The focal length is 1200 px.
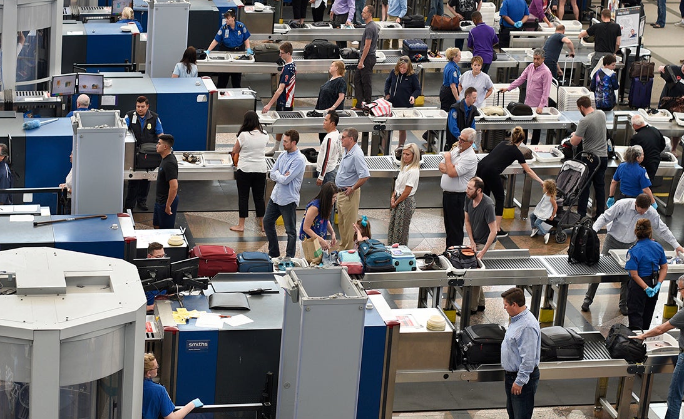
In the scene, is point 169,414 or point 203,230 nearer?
point 169,414

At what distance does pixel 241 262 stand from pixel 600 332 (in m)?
3.50

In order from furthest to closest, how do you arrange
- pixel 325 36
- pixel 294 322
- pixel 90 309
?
1. pixel 325 36
2. pixel 294 322
3. pixel 90 309

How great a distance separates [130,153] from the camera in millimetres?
13174

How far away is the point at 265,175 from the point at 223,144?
279 cm

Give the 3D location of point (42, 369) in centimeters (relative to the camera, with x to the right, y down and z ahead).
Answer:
(-164, 88, 650)

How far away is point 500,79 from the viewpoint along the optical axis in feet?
61.8

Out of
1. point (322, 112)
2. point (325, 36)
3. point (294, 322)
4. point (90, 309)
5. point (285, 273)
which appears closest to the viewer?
point (90, 309)

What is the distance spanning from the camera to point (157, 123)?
13363 mm

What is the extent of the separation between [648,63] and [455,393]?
8.56m

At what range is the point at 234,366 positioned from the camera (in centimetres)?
910

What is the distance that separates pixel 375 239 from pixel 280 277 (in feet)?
10.4

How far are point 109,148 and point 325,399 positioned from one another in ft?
11.7

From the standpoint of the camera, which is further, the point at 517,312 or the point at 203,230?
the point at 203,230

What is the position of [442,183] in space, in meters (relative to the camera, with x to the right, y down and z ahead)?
(1.05, -0.27, 12.53)

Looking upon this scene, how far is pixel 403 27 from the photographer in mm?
19643

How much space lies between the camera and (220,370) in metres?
9.09

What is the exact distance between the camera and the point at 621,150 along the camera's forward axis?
586 inches

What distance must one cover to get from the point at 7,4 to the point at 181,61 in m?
2.69

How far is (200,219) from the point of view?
45.3ft

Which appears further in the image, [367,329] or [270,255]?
[270,255]

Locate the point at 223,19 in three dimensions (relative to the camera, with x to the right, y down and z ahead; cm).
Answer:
(-180, -288, 1807)

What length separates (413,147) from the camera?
39.4 ft
